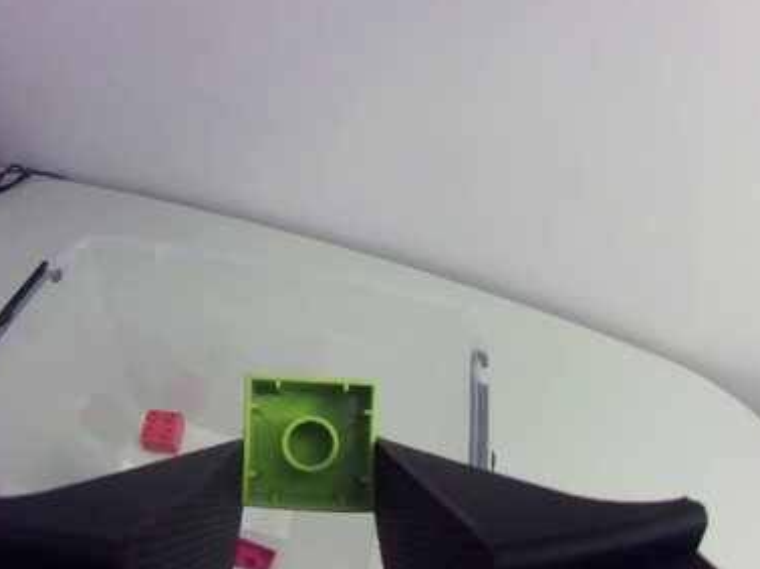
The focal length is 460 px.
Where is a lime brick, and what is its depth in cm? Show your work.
Location: (309, 444)
Edge pixels: (305, 509), (312, 378)
Apparent size = √((312 - 305)² + (509 - 378)²) = 131 px
True size ≈ 3.0 cm
Distance = focal length × true size / apparent size = 460 × 3.0 / 131 = 10.5 cm
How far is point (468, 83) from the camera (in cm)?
40.1
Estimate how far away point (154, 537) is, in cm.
5.1
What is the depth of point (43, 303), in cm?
26.4
